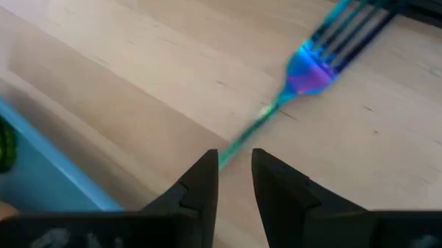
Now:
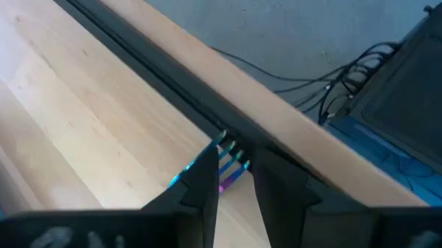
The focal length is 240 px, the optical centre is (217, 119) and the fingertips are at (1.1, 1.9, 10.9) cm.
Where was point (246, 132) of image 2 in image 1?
out of view
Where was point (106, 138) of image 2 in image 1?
[183, 44]
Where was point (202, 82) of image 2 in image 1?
out of view
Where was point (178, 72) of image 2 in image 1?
out of view
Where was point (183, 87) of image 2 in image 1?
out of view
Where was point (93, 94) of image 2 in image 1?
[152, 0]
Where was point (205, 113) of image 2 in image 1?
out of view
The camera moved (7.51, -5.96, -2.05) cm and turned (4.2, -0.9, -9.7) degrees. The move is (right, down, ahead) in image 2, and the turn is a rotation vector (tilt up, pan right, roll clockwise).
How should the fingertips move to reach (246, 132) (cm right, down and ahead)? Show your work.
Same point in image 1: out of view, so can't triangulate
Estimated depth ≈ 12.9 cm
Right of the camera = (x − centre x) × depth / focal length = (246 − 217) × 12.9 / 240 = 1.6 cm
Down from the camera = (y − centre y) × depth / focal length = (132 − 119) × 12.9 / 240 = 0.7 cm
Offset = (right, down, depth) − fingertips = (1.6, 0.7, 12.9) − (1.1, 1.9, 10.9) = (0.5, -1.2, 2.0) cm
Is that point where the fingertips would close? no
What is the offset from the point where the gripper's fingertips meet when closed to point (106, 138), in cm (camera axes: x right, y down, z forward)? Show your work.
Same point in image 1: (183, 44)
Lens distortion: small
With the camera's turn undone = (183, 44) rotated by (-4.2, 0.9, 9.7) degrees = (199, 59)
Parallax in x = 199 − 106 = 93 px
Pixels from centre = 199 − 217 = -18 px
Depth = (focal length × move right − pixels from centre × move ahead) / parallax = (240 × 7.51 − (-18) × (-2.05)) / 93 = (1802.4 − 36.9) / 93 = 1765.5 / 93 = 19.0 cm
Right of the camera = (x − centre x) × depth / focal length = (106 − 217) × 19.0 / 240 = -8.8 cm
Down from the camera = (y − centre y) × depth / focal length = (138 − 119) × 19.0 / 240 = 1.5 cm
Offset = (right, down, depth) − fingertips = (-8.8, 1.5, 19.0) − (1.1, 1.9, 10.9) = (-9.9, -0.4, 8.1) cm
Is that point where the fingertips would close? no
